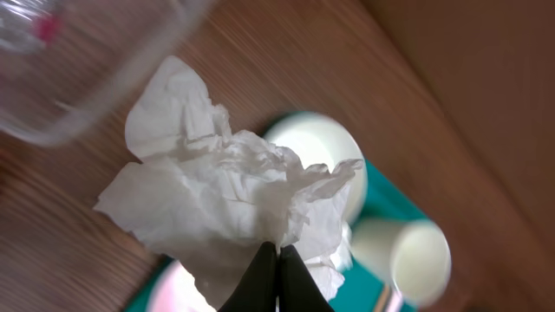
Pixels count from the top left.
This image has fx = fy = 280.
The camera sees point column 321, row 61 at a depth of 33.5 centimeters.
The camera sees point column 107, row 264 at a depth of 25.7 centimeters.
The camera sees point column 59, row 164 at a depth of 24.3 centimeters.
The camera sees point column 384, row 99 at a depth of 37.0 centimeters.
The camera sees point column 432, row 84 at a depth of 38.8 centimeters.
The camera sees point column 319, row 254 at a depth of 10.5 centimeters.
